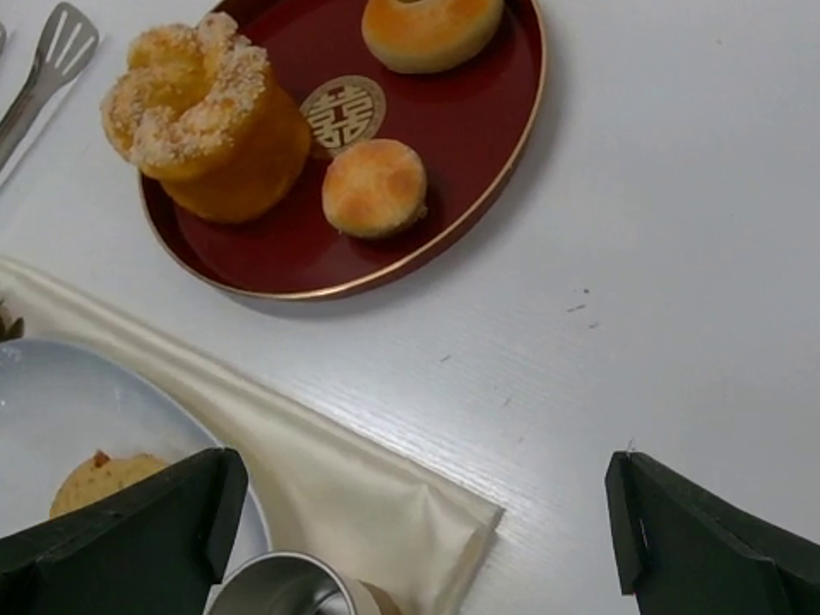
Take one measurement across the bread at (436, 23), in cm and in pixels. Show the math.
Actual span ≈ 9.2 cm
Endpoints: (362, 23), (499, 23)
Span in the image = 499 − 362 = 137 px
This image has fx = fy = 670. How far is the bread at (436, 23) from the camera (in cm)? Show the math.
Depth = focal length × actual span / span in the image = 670 × 9.2 / 137 = 45.0 cm
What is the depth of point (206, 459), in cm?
14.0
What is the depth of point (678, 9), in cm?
42.3
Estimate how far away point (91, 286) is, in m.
0.49
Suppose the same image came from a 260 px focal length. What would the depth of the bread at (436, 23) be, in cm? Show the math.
Depth = focal length × actual span / span in the image = 260 × 9.2 / 137 = 17.5 cm
